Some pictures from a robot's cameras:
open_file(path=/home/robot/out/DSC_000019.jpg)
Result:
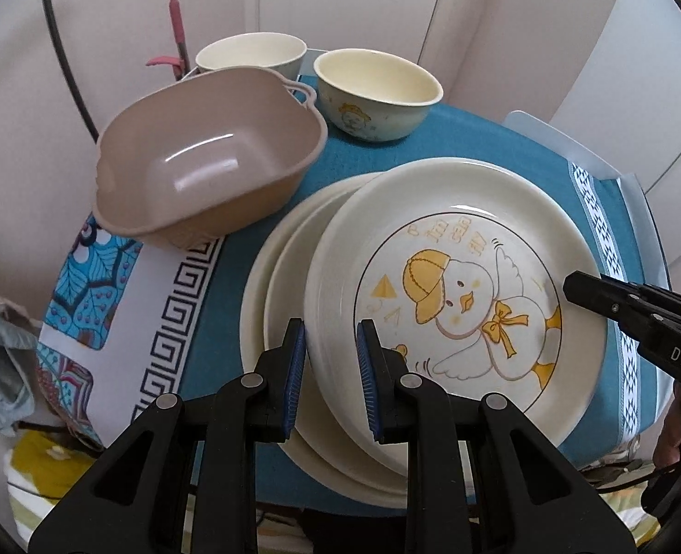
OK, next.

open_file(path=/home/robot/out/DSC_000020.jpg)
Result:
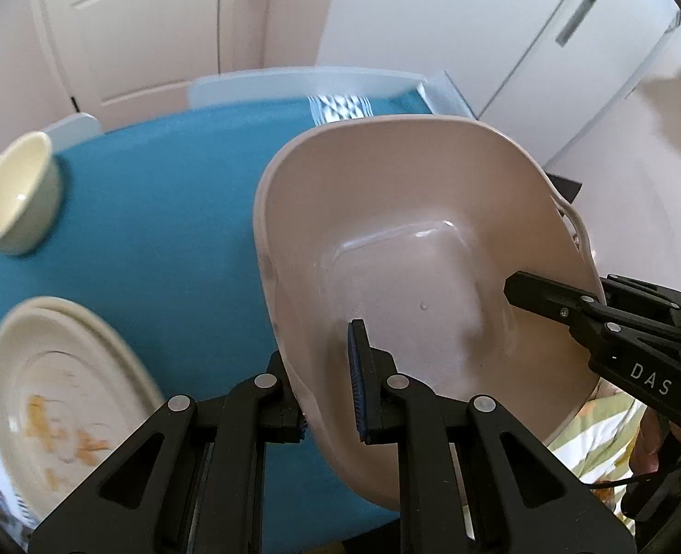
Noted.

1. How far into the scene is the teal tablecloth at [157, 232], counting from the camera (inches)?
The distance between the lens and the teal tablecloth at [157, 232] is 6.0in.
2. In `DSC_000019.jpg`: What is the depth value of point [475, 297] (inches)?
The picture puts point [475, 297] at a depth of 5.4in.
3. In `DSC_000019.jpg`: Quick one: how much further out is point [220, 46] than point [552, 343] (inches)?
From the viewpoint, point [220, 46] is farther than point [552, 343] by approximately 2.8in.
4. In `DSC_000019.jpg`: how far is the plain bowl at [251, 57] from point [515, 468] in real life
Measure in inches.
As the crow flies, point [515, 468] to the plain bowl at [251, 57] is 14.2in.
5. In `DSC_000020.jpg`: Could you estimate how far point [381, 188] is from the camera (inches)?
From where the picture was taken, point [381, 188] is about 5.3in away.
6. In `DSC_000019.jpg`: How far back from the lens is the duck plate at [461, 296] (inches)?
The z-distance from the camera to the duck plate at [461, 296] is 5.4in.
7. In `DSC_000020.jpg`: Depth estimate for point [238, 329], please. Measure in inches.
Point [238, 329] is at a depth of 5.9in.
